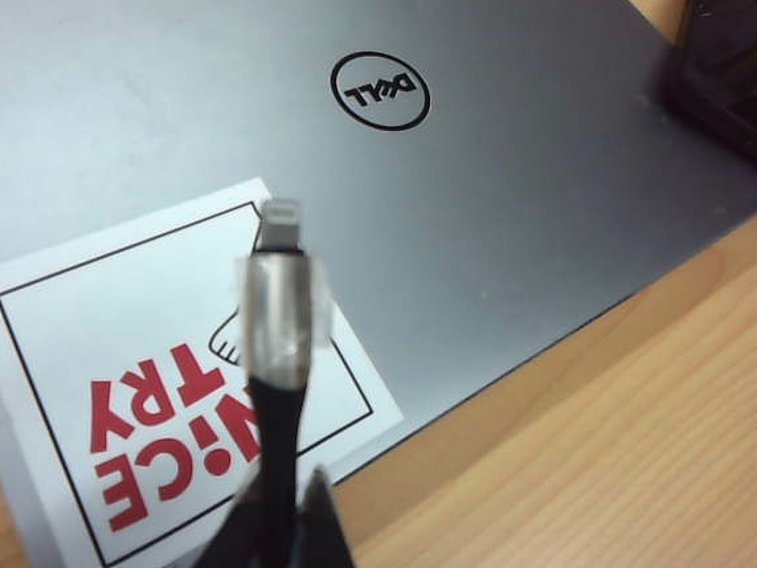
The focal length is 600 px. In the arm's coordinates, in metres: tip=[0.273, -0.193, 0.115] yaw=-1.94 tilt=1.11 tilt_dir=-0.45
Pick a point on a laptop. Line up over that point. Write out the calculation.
Laptop: at (446, 92)
Spot straight below the gripper: (286, 492)
Error right in the picture ≈ 0.058 m
Error up in the picture ≈ 0.168 m
Picture right, in the arm's axes = (cos(yaw), sin(yaw)) = (cos(-1.94), sin(-1.94)) = (-0.361, -0.933)
Picture up, in the arm's axes = (-sin(yaw), cos(yaw)) = (0.933, -0.361)
Move = error right · picture right + error up · picture up = 0.058 · (-0.361, -0.933) + 0.168 · (0.933, -0.361) = (0.136, -0.115) m
Goal = tip + move = (0.273, -0.193) + (0.136, -0.115) = (0.409, -0.308) m
Distance to move = √(0.136² + (-0.115)²) = 0.178 m
Lined up already (within 0.02 m)? 0.178 ≥ 0.02, so no
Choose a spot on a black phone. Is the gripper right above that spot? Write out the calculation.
Black phone: at (711, 72)
Spot straight below the gripper: (286, 492)
Error right in the picture ≈ 0.188 m
Error up in the picture ≈ 0.209 m
Picture right, in the arm's axes = (cos(yaw), sin(yaw)) = (cos(-1.94), sin(-1.94)) = (-0.361, -0.933)
Picture up, in the arm's axes = (-sin(yaw), cos(yaw)) = (0.933, -0.361)
Move = error right · picture right + error up · picture up = 0.188 · (-0.361, -0.933) + 0.209 · (0.933, -0.361) = (0.127, -0.251) m
Goal = tip + move = (0.273, -0.193) + (0.127, -0.251) = (0.400, -0.444) m
Distance to move = √(0.127² + (-0.251)²) = 0.281 m
Lined up (within 0.02 m)? 0.281 ≥ 0.02, so no
